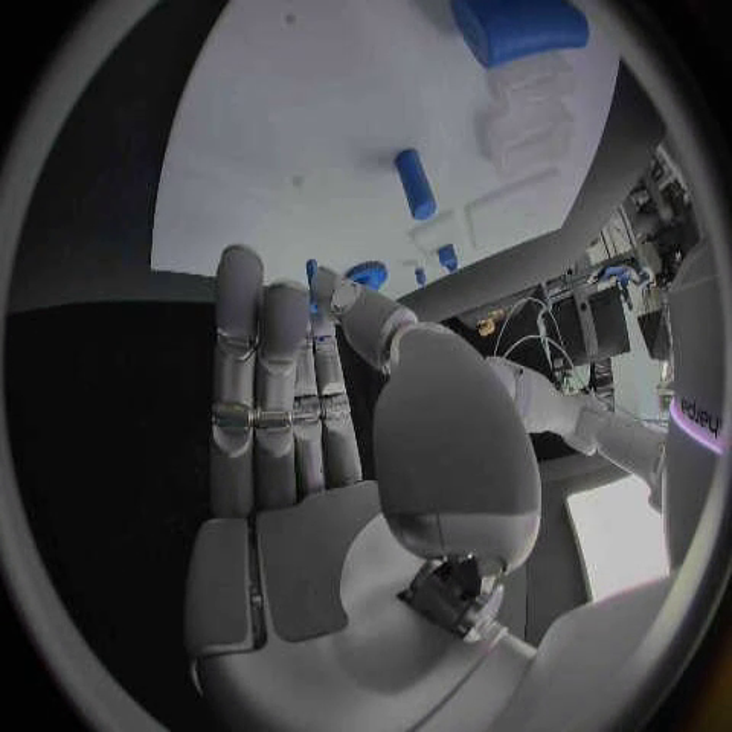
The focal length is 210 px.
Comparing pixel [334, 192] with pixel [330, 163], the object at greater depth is pixel [334, 192].
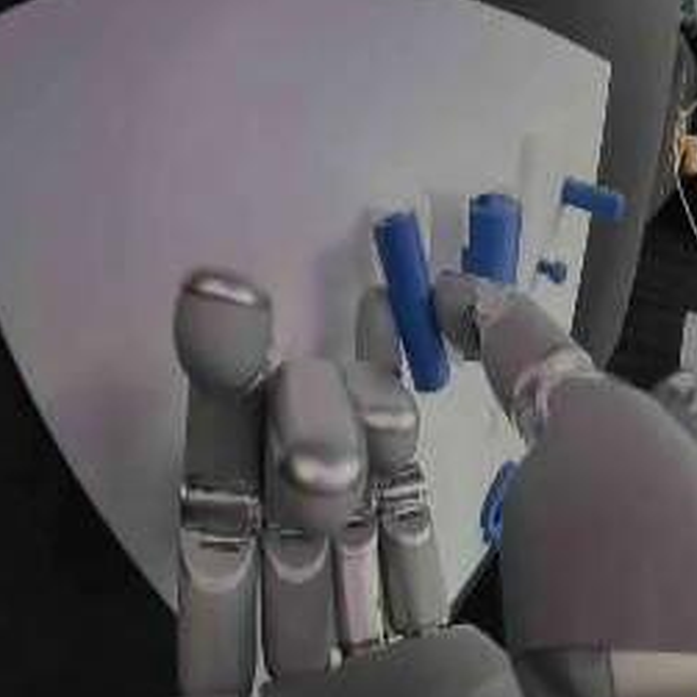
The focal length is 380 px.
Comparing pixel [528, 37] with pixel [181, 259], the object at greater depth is pixel [528, 37].
